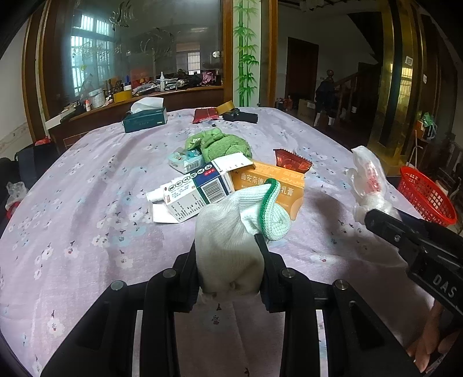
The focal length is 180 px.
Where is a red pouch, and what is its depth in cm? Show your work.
Location: (204, 114)
Endpoints: (193, 116), (218, 113)
Apparent size = √((218 − 193)² + (116 − 113)²) = 25 px
Physical size ≈ 8.3 cm
Distance = focal length × physical size / apparent size = 180 × 8.3 / 25 = 59.8 cm
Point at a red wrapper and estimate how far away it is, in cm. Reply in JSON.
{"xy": [292, 162], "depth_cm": 20.5}
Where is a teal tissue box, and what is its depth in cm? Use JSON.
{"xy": [145, 117], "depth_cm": 48.9}
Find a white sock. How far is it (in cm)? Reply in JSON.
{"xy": [229, 232], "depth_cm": 9.3}
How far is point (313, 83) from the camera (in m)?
3.77
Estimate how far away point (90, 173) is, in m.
0.30
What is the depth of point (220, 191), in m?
0.20
